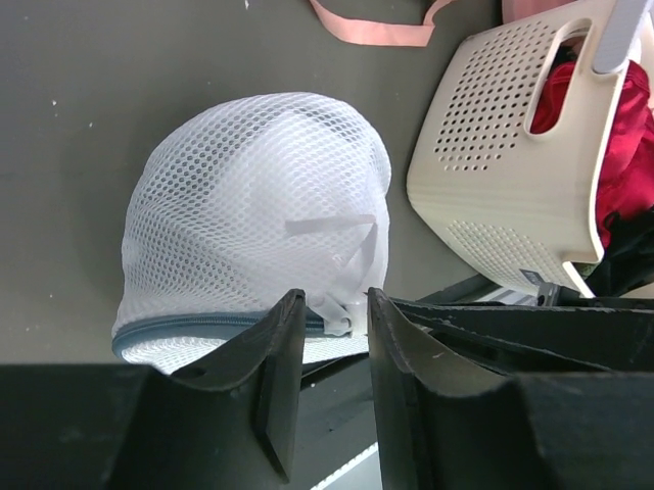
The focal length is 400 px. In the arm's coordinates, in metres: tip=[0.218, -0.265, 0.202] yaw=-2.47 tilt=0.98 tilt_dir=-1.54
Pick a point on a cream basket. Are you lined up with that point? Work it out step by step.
Cream basket: pixel (505, 193)
Spot straight below the gripper: (280, 280)
Offset right in the picture ≈ 0.256 m
Offset up in the picture ≈ 0.034 m
Picture right, in the arm's axes = (cos(yaw), sin(yaw)) = (cos(-2.47), sin(-2.47)) = (-0.783, -0.622)
Picture up, in the arm's axes = (-sin(yaw), cos(yaw)) = (0.622, -0.783)
Move = offset right × picture right + offset up × picture up = 0.256 × (-0.783, -0.622) + 0.034 × (0.622, -0.783) = (-0.179, -0.186) m
Target = tip + move = (0.218, -0.265) + (-0.179, -0.186) = (0.039, -0.451) m
Length of the move = √((-0.179)² + (-0.186)²) = 0.258 m
Lined up (within 0.02 m)? 0.258 ≥ 0.02, so no
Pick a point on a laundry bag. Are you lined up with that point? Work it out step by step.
Laundry bag: pixel (258, 203)
Spot straight below the gripper: (280, 280)
Offset right in the picture ≈ 0.003 m
Offset up in the picture ≈ 0.033 m
Picture right, in the arm's axes = (cos(yaw), sin(yaw)) = (cos(-2.47), sin(-2.47)) = (-0.783, -0.622)
Picture up, in the arm's axes = (-sin(yaw), cos(yaw)) = (0.622, -0.783)
Move = offset right × picture right + offset up × picture up = 0.003 × (-0.783, -0.622) + 0.033 × (0.622, -0.783) = (0.018, -0.028) m
Target = tip + move = (0.218, -0.265) + (0.018, -0.028) = (0.236, -0.293) m
Length of the move = √(0.018² + (-0.028)²) = 0.033 m
Lined up (within 0.02 m)? 0.033 ≥ 0.02, so no
